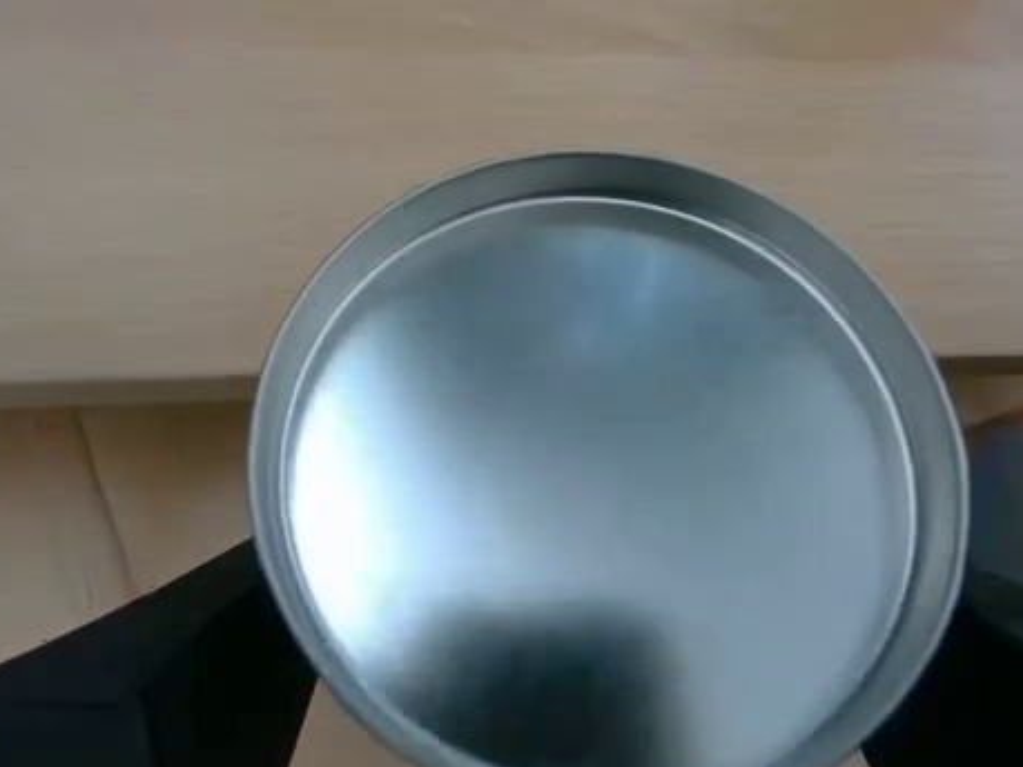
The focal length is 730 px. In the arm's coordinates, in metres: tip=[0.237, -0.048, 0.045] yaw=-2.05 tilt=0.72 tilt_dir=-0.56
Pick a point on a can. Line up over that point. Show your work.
Can: at (607, 464)
Where the gripper would land: (575, 529)
Error right in the image ≈ -0.002 m
Error up in the image ≈ 0.000 m
Image right, in the arm's axes = (cos(yaw), sin(yaw)) = (cos(-2.05), sin(-2.05)) = (-0.461, -0.887)
Image up, in the arm's axes = (-sin(yaw), cos(yaw)) = (0.887, -0.461)
Move = error right * image right + error up * image up = -0.002 * (-0.461, -0.887) + 0.000 * (0.887, -0.461) = (0.001, 0.002) m
Target = tip + move = (0.237, -0.048) + (0.001, 0.002) = (0.238, -0.046) m
Distance to move = sqrt(0.001^2 + 0.002^2) = 0.002 m
Lined up already (within 0.02 m)? 0.002 < 0.02, so yes
